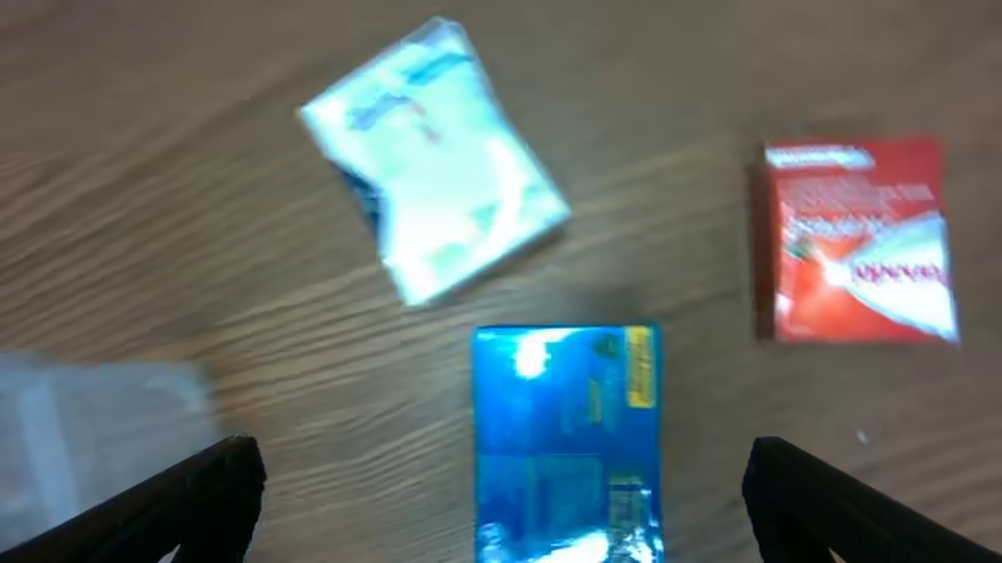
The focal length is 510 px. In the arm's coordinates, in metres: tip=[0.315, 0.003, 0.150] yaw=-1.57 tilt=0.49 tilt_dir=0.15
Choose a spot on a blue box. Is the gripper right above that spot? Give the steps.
Blue box: pixel (565, 377)
Going straight down, the gripper lands at: (522, 375)
Error right in the picture ≈ 0.019 m
Error up in the picture ≈ -0.001 m
Picture right, in the arm's axes = (cos(yaw), sin(yaw)) = (cos(-1.57), sin(-1.57)) = (0.001, -1.000)
Picture up, in the arm's axes = (-sin(yaw), cos(yaw)) = (1.000, 0.001)
Move = error right × picture right + error up × picture up = 0.019 × (0.001, -1.000) + (-0.001) × (1.000, 0.001) = (-0.001, -0.019) m
Goal = tip + move = (0.315, 0.003) + (-0.001, -0.019) = (0.314, -0.016) m
Distance to move = √((-0.001)² + (-0.019)²) = 0.019 m
Lined up (within 0.02 m)? 0.019 < 0.02, so yes
